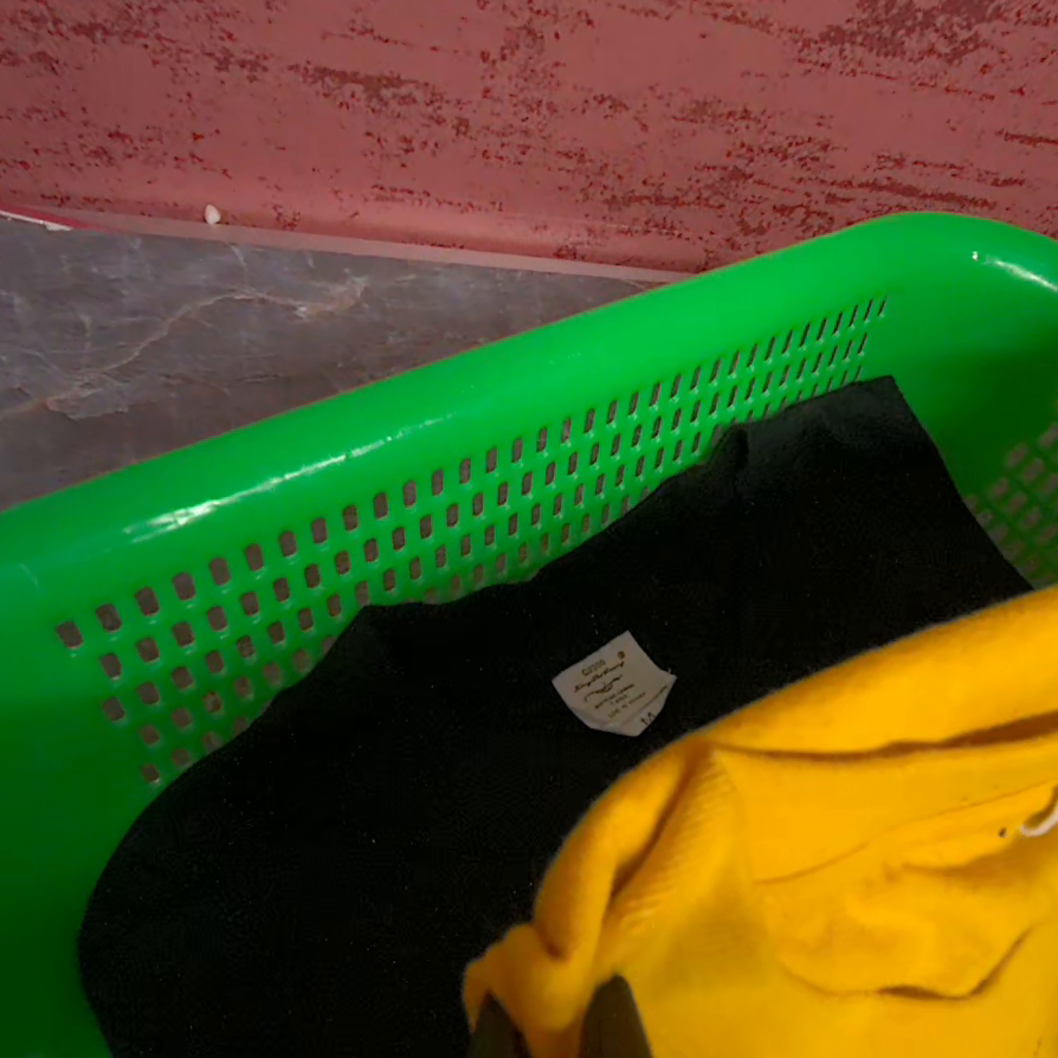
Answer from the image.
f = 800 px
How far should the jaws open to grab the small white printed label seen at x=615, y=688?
0.028m.
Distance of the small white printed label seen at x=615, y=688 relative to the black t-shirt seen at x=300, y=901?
0.101m.
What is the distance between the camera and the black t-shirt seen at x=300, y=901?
0.184m.
